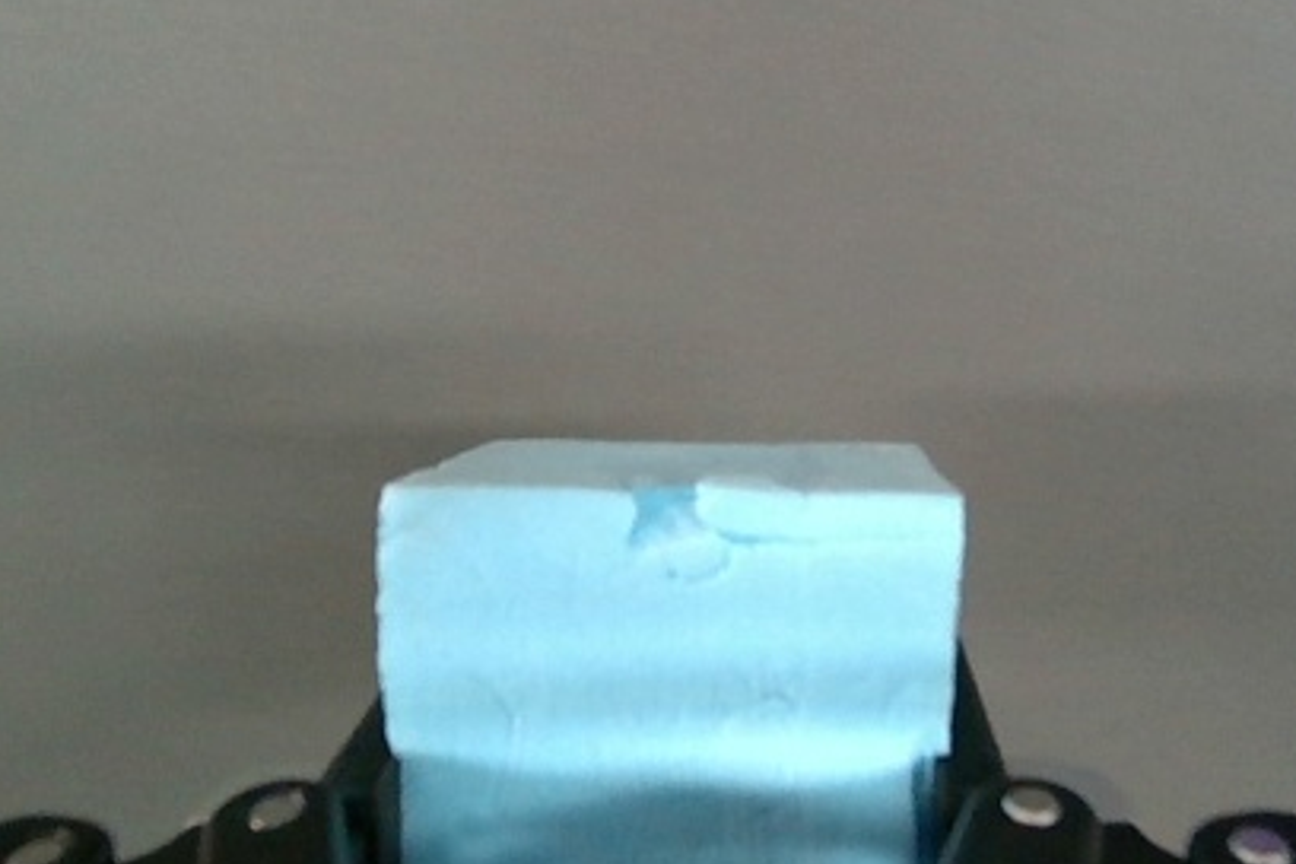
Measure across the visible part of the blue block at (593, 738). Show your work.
Physical size ≈ 5.9 cm
Edge pixels: (389, 738), (948, 738)
Apparent size = 948 - 389 = 559 px
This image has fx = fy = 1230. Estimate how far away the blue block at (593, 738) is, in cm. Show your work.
Depth = focal length * physical size / apparent size = 1230 * 5.9 / 559 = 13.0 cm
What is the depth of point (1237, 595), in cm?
34.3
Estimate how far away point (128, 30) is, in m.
0.311
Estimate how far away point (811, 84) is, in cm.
31.6
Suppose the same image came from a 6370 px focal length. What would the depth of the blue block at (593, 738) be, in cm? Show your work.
Depth = focal length * physical size / apparent size = 6370 * 5.9 / 559 = 67.2 cm
